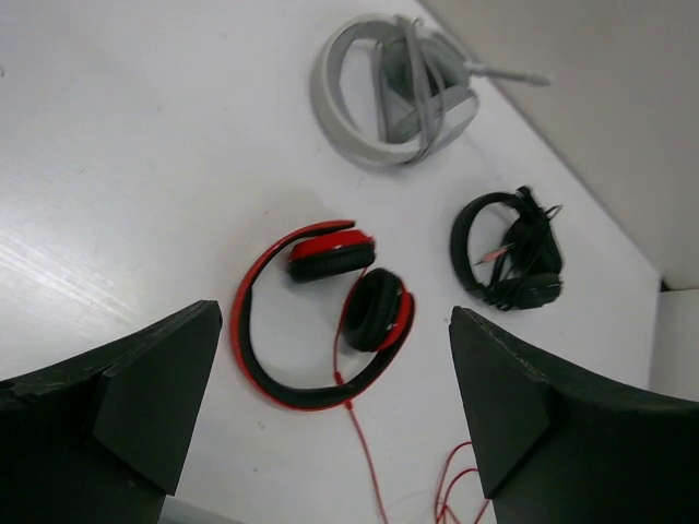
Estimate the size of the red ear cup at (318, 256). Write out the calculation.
Actual size ≈ 8.4 cm
Endpoints: (287, 264), (372, 245)
Apparent size = √((372 - 287)² + (264 - 245)²) = 87 px
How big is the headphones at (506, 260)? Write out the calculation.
Actual size ≈ 16.1 cm
Endpoints: (504, 192), (508, 309)
Apparent size = √((508 - 504)² + (309 - 192)²) = 117 px
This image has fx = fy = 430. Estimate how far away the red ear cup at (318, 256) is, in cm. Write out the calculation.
Depth = focal length · actual size / apparent size = 430 · 8.4 / 87 = 41.5 cm
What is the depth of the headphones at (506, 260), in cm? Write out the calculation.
Depth = focal length · actual size / apparent size = 430 · 16.1 / 117 = 59.2 cm
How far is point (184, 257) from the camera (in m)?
0.400
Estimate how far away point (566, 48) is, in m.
0.600
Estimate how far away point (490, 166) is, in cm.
66.0
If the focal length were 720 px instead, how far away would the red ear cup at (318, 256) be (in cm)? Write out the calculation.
Depth = focal length · actual size / apparent size = 720 · 8.4 / 87 = 69.5 cm
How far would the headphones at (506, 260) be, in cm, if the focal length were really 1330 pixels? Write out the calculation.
Depth = focal length · actual size / apparent size = 1330 · 16.1 / 117 = 183.0 cm
